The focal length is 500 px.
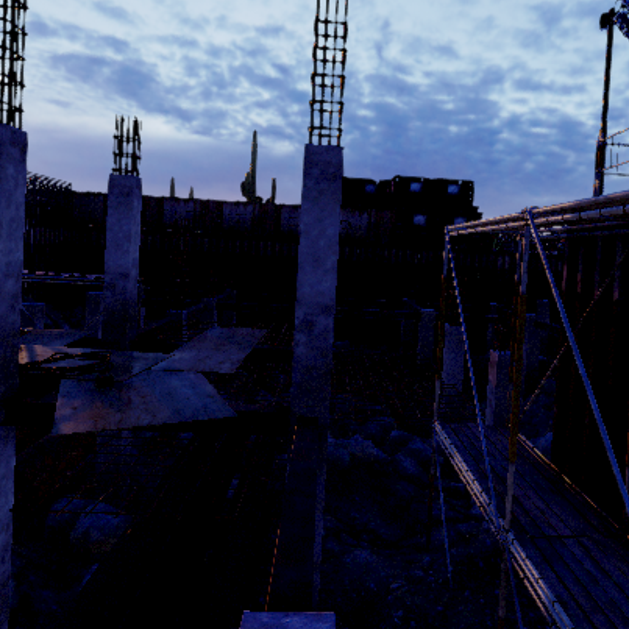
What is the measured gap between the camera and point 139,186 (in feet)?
42.1

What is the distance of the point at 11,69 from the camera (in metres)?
7.83

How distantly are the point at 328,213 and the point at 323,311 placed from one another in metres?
1.50

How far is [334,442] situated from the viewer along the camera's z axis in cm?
1399

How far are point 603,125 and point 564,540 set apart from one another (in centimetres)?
2238

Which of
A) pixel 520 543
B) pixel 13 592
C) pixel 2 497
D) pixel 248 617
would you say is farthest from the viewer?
pixel 13 592

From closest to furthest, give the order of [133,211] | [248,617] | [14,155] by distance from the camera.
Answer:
[248,617], [14,155], [133,211]

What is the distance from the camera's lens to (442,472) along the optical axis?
15839 mm

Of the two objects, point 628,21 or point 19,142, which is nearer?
point 19,142

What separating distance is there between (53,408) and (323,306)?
4490 millimetres

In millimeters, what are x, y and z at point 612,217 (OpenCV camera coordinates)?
(3633, -1183, 5724)

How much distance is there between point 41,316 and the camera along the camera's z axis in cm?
1841

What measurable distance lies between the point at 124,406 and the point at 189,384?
1.48 metres

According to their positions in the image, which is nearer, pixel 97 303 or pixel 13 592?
pixel 13 592

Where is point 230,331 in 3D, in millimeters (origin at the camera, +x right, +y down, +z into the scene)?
(-2412, 430, 15017)

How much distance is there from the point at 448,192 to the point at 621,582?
111ft

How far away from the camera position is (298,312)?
770 cm

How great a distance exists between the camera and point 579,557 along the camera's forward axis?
581 cm

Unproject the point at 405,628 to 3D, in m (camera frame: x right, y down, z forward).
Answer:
(1.40, 4.64, 7.89)

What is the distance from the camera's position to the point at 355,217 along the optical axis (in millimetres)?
34088

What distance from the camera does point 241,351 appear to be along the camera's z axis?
1222 cm

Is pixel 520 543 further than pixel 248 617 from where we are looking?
Yes

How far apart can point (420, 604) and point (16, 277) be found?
8136 millimetres
